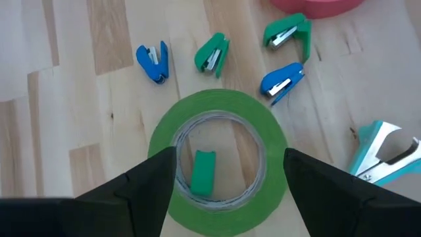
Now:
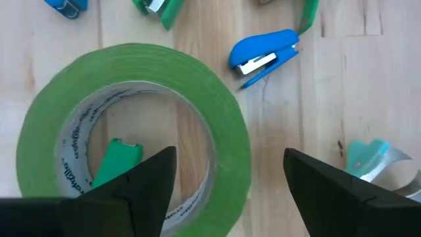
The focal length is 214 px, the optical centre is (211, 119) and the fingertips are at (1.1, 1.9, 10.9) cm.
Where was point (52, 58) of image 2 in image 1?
[152, 108]
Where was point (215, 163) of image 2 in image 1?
[265, 153]
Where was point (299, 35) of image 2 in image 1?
[303, 64]
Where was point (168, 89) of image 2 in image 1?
[228, 113]
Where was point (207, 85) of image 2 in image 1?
[251, 106]
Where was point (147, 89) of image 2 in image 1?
[214, 115]
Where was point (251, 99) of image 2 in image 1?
[280, 110]
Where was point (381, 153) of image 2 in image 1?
[378, 127]
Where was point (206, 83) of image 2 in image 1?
[250, 105]
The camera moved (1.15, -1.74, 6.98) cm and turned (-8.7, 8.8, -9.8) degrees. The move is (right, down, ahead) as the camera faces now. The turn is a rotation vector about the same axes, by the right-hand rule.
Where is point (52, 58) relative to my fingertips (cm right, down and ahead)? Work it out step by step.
Match in image 1: (152, 108)
Lens distortion: small
With the camera's turn undone = (152, 108) rotated by (8.7, -8.8, 9.8) degrees = (119, 60)
Disparity in x = 119 - 52 = 67 px
Pixels from centre = 119 - 211 = -92 px
Depth = (focal length * move right - pixels from centre * move ahead) / disparity = (214 * 1.15 - (-92) * 6.98) / 67 = (246.1 - (-642.16)) / 67 = 888.26 / 67 = 13.3 cm
Right of the camera = (x - centre x) * depth / focal length = (52 - 211) * 13.3 / 214 = -9.9 cm
Down from the camera = (y - centre y) * depth / focal length = (58 - 119) * 13.3 / 214 = -3.8 cm
From the fingertips = (right, down, depth) - fingertips = (-9.9, -3.8, 13.3) - (1.1, 1.9, 10.9) = (-11.0, -5.7, 2.4) cm
Between the fingers? no
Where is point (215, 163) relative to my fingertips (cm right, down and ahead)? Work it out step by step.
Match in image 1: (265, 153)
Lens distortion: small
With the camera's turn undone = (265, 153) rotated by (8.7, -8.8, 9.8) degrees = (227, 125)
Disparity in y = 125 - 163 = -38 px
Pixels from centre = 125 - 119 = 6 px
Depth = (focal length * move down - pixels from centre * move ahead) / disparity = (214 * (-1.74) - 6 * 6.98) / (-38) = (-372.36 - 41.88) / (-38) = -414.24 / (-38) = 10.9 cm
Right of the camera = (x - centre x) * depth / focal length = (215 - 211) * 10.9 / 214 = 0.2 cm
Down from the camera = (y - centre y) * depth / focal length = (163 - 119) * 10.9 / 214 = 2.2 cm
From the fingertips = (right, down, depth) - fingertips = (0.2, 2.2, 10.9) - (1.1, 1.9, 10.9) = (-0.9, 0.3, 0.0) cm
Between the fingers? yes
